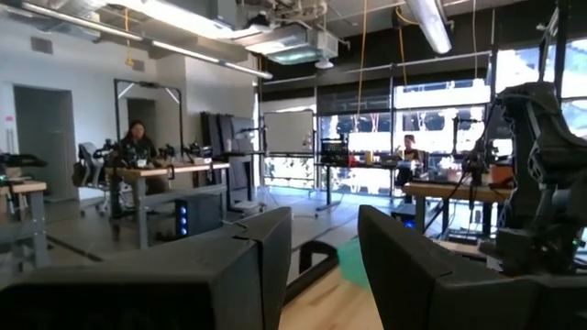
farther from lens, pixel (511, 196) or pixel (92, 22): pixel (92, 22)
d(pixel (336, 82), pixel (92, 22)) (centimetres): 359
range to pixel (87, 52) (centimetres): 456
far object pixel (196, 244) vs pixel (336, 82): pixel (336, 82)
nearer to lens (pixel (352, 37) / pixel (441, 119)): pixel (441, 119)
real distance pixel (511, 196) to pixel (196, 244) (centimetres): 72
